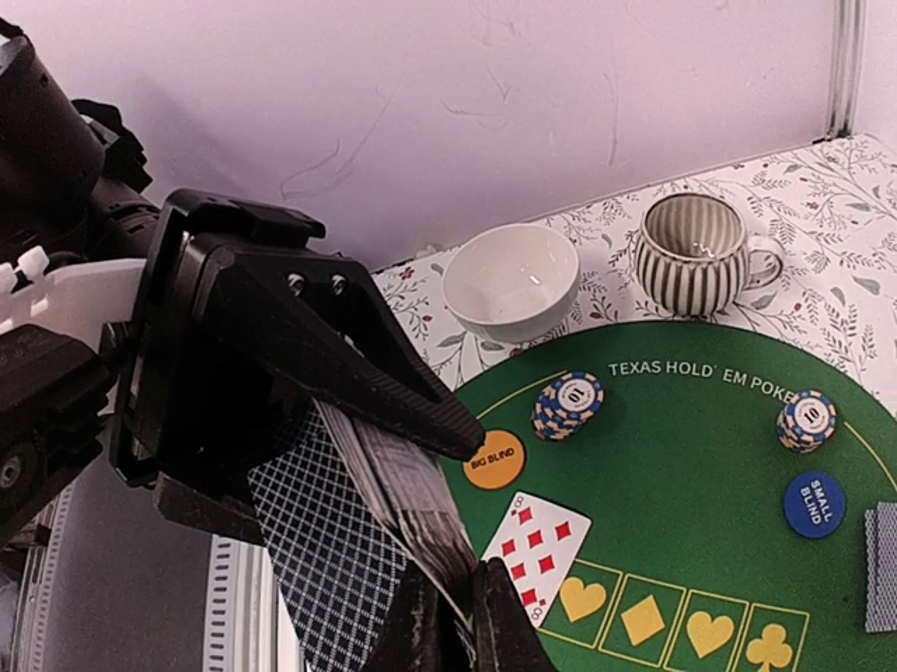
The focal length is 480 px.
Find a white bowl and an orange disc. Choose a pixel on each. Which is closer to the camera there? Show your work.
White bowl: at (512, 280), depth: about 43.4 cm
Orange disc: at (494, 459), depth: about 35.9 cm
Depths: 35.9 < 43.4
Closer to the camera: orange disc
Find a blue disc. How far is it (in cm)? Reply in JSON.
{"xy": [813, 506], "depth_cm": 24.5}
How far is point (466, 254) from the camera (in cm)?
43.1
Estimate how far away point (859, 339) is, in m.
0.30
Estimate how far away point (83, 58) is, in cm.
35.6
